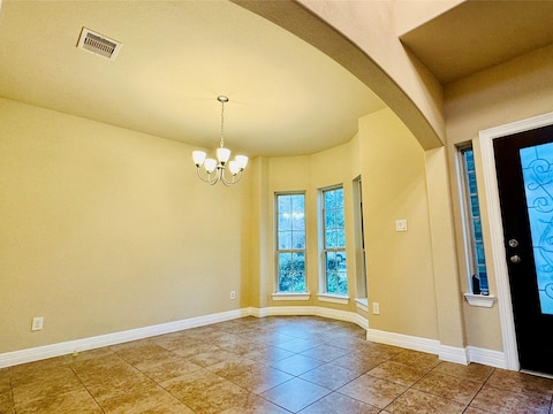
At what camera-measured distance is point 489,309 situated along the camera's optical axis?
2.31 metres

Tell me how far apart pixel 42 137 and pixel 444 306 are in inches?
174

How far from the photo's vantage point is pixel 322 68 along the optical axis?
8.63ft

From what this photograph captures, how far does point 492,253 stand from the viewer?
232 cm

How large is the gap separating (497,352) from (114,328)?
397 centimetres

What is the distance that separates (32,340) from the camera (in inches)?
131

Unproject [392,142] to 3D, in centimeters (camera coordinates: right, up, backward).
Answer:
(130, 72, -320)

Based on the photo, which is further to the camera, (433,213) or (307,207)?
(307,207)

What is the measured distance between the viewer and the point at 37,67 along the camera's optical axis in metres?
2.84

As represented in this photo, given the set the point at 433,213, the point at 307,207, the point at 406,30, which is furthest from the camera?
the point at 307,207

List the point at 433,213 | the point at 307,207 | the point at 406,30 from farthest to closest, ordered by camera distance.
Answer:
the point at 307,207, the point at 433,213, the point at 406,30

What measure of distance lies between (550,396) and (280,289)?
3649 millimetres

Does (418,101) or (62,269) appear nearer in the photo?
(418,101)

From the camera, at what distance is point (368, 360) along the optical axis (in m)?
2.62

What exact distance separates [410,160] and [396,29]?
130cm

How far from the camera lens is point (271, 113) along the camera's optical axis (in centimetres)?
354

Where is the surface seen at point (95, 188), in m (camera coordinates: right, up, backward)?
(-2.09, 0.22, -3.83)

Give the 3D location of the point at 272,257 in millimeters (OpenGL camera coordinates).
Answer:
(-33, -823, -4995)

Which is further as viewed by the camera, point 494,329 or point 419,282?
point 419,282

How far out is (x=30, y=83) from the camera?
3106mm

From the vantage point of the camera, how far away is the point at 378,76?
2.00 meters

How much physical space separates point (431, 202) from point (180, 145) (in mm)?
3492

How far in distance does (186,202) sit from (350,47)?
337 cm
